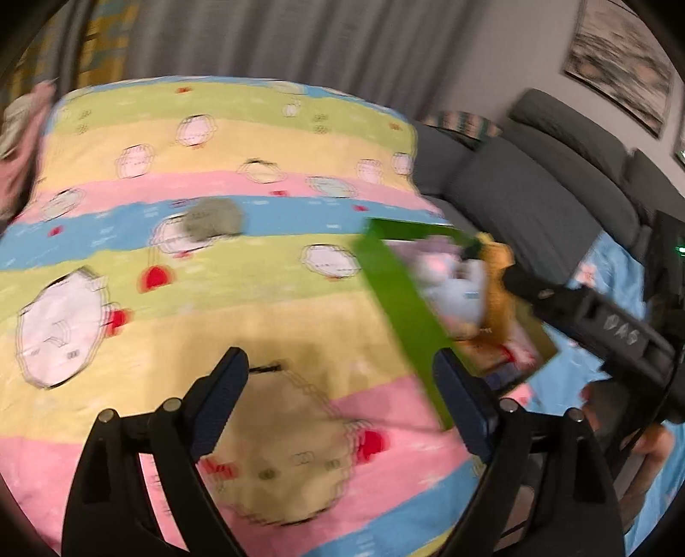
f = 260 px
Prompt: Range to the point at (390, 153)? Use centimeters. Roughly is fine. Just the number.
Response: 68

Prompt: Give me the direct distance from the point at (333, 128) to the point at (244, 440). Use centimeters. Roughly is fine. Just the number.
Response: 65

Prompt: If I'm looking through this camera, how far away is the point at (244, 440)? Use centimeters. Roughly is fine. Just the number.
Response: 17

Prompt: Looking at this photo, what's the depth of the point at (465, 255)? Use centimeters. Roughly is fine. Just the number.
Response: 33

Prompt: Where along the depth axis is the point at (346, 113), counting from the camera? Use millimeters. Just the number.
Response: 579

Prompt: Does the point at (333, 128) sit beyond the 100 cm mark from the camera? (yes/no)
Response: No

